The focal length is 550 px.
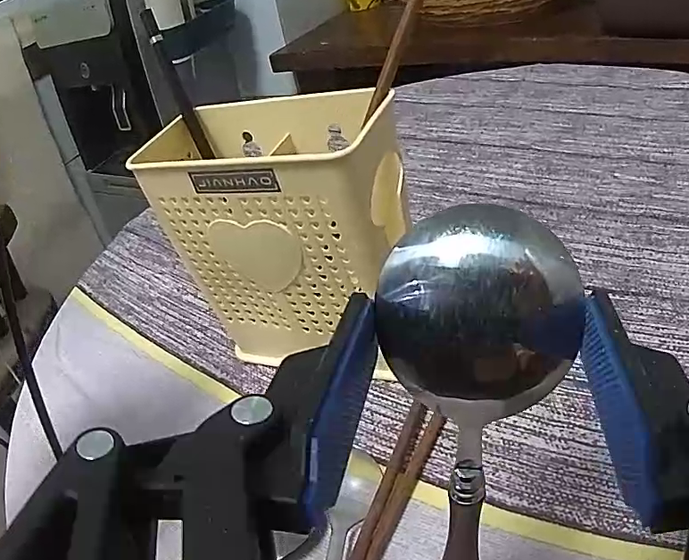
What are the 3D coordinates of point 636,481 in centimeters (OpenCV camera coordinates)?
(4.1, 3.2, 7.0)

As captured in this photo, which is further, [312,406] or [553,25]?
[553,25]

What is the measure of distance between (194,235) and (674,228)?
12.59 inches

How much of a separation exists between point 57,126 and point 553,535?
4.111ft

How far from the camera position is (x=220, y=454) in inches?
3.08

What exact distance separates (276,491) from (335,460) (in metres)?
0.015

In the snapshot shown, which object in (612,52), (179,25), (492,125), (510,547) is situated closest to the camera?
(510,547)

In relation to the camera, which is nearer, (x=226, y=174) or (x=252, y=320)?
(x=226, y=174)

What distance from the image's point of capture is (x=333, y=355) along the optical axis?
100 millimetres

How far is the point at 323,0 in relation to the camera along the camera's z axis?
3.623ft

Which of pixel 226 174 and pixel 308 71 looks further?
pixel 308 71

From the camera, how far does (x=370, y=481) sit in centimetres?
27.6

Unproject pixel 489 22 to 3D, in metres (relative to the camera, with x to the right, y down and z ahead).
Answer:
(0.229, -0.420, 0.806)

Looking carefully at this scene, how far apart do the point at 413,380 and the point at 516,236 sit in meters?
0.040

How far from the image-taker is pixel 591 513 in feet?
0.732

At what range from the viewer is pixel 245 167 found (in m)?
0.247

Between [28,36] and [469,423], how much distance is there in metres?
1.253

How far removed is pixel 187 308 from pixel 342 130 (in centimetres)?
21.7

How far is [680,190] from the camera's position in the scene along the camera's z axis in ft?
1.201

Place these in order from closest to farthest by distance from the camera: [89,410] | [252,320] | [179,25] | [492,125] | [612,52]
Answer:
[252,320], [89,410], [492,125], [612,52], [179,25]

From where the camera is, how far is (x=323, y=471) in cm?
8.0

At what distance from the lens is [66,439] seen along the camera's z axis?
0.352 m

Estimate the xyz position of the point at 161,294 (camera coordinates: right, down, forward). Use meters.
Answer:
(-0.159, 0.018, 0.459)
